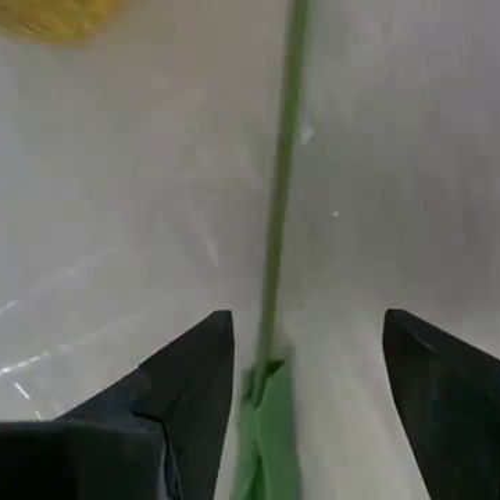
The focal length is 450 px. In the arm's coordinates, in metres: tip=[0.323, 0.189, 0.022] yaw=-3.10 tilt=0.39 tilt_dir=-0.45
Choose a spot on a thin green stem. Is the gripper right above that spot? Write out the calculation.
Thin green stem: pixel (277, 238)
Going straight down, the gripper lands at: (329, 307)
Error right in the picture ≈ -0.015 m
Error up in the picture ≈ 0.020 m
Picture right, in the arm's axes = (cos(yaw), sin(yaw)) = (cos(-3.10), sin(-3.10)) = (-0.999, -0.042)
Picture up, in the arm's axes = (-sin(yaw), cos(yaw)) = (0.042, -0.999)
Move = error right · picture right + error up · picture up = -0.015 · (-0.999, -0.042) + 0.020 · (0.042, -0.999) = (0.016, -0.019) m
New position = tip + move = (0.323, 0.189) + (0.016, -0.019) = (0.339, 0.170) m
Distance to move = √(0.016² + (-0.019)²) = 0.025 m
Lined up (within 0.02 m)? 0.025 ≥ 0.02, so no
